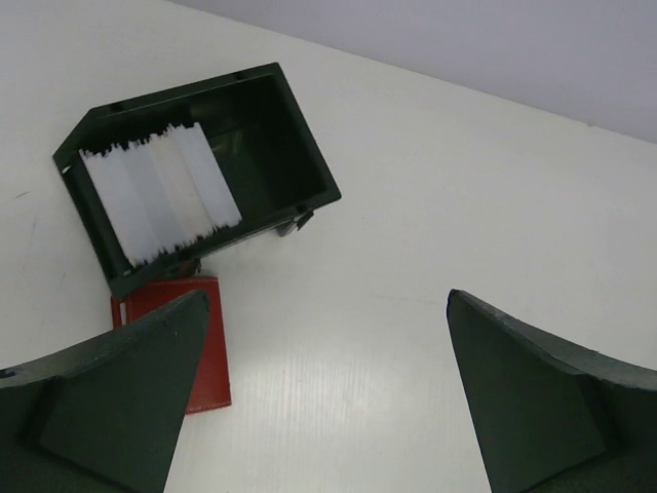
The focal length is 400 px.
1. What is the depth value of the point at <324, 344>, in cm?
About 36.4 cm.
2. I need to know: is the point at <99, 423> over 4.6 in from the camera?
No.
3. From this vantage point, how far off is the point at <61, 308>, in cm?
About 30.9 cm.
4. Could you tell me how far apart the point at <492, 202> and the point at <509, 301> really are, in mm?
About 108 mm.
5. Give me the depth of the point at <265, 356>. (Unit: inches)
About 13.7 in.
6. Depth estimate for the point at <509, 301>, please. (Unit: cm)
About 42.9 cm.
